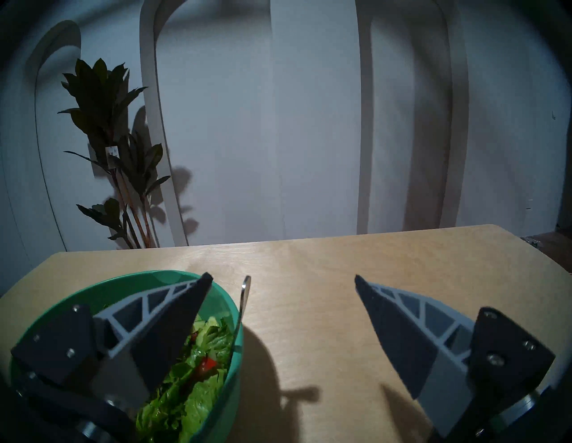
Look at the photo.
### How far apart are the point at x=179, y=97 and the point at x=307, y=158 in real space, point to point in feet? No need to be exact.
~3 feet

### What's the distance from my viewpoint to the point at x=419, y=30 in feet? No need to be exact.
~4 feet

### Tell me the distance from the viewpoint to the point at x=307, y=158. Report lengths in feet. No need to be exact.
~4 feet

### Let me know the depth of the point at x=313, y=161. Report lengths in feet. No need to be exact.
~4 feet

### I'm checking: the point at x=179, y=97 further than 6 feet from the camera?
Nope

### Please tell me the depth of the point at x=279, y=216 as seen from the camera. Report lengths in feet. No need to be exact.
~5 feet

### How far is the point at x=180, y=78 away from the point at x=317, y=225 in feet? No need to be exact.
~4 feet

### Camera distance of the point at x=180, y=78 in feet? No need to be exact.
~4 feet

